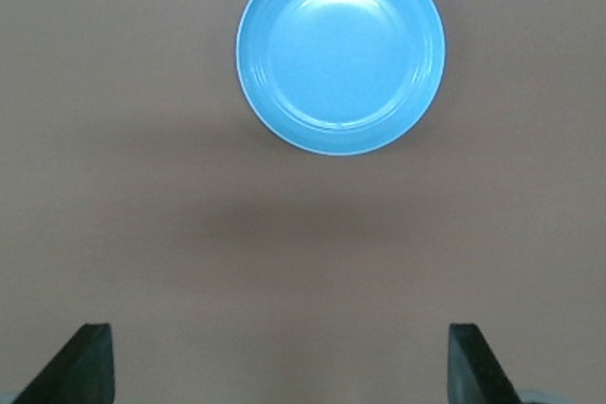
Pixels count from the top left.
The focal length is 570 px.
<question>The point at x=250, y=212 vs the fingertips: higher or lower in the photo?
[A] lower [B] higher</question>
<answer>[B] higher</answer>
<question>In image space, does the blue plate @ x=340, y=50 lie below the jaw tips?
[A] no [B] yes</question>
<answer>[A] no</answer>
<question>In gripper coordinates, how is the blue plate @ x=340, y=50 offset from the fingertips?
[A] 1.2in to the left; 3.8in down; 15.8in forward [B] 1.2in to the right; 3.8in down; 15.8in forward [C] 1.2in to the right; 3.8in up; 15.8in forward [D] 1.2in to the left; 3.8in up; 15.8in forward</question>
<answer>[C] 1.2in to the right; 3.8in up; 15.8in forward</answer>
